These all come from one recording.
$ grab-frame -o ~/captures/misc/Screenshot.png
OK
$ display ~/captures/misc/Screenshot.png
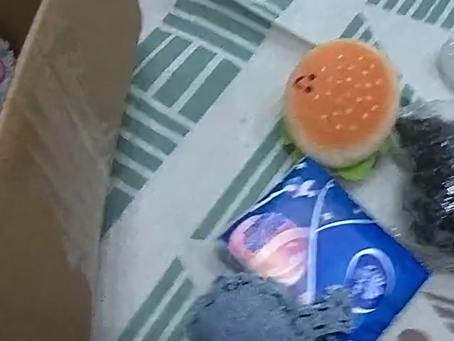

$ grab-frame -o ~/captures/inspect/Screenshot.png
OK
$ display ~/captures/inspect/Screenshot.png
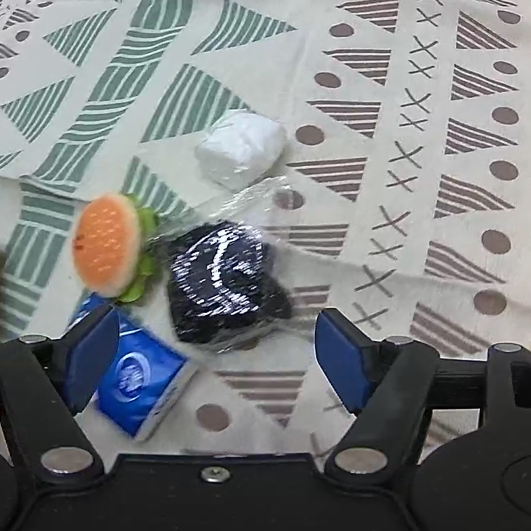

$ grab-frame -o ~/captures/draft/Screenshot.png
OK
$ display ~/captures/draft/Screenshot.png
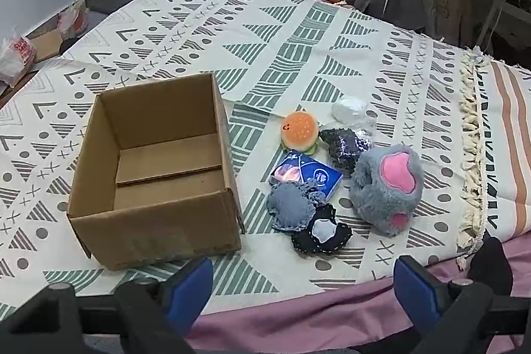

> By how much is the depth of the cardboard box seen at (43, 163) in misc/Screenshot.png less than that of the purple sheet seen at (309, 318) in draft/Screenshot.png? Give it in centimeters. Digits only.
25
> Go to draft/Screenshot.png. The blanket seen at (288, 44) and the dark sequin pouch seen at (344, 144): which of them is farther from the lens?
blanket
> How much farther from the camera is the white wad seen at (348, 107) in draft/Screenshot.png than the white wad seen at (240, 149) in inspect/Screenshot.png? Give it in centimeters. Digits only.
27
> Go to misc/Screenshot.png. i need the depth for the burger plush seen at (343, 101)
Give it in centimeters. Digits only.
21
